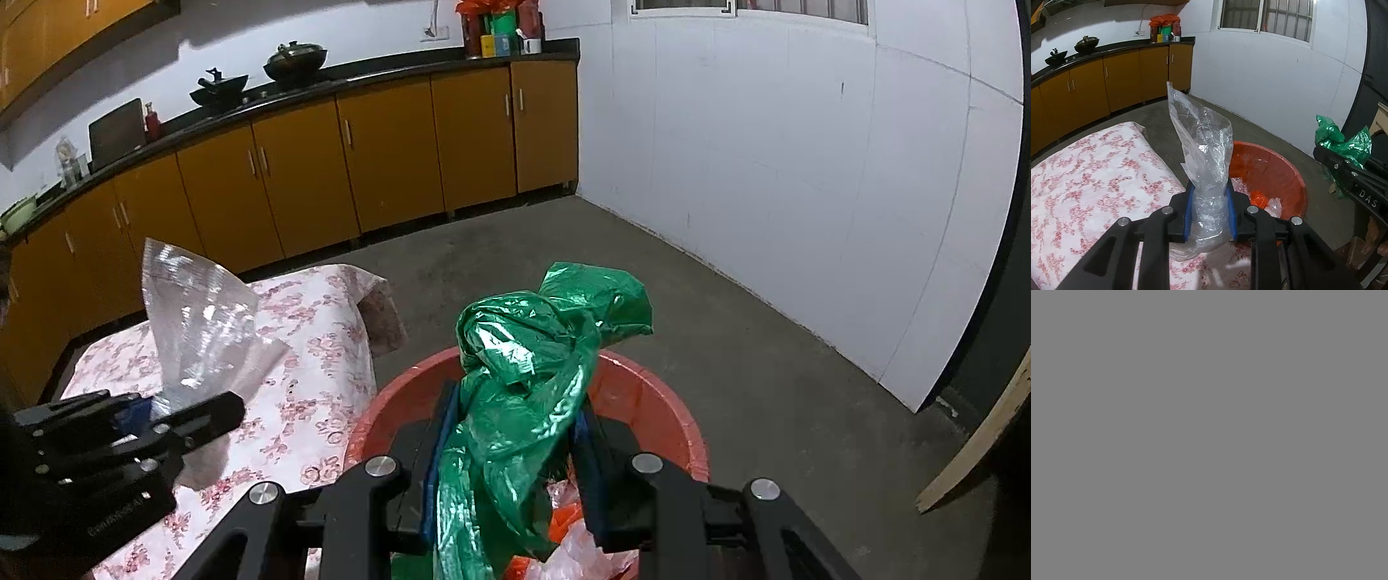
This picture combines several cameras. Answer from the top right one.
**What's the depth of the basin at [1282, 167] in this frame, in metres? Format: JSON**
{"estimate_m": 0.36}

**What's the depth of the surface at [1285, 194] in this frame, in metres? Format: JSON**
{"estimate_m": 0.33}

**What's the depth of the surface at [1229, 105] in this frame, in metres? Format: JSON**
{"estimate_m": 1.65}

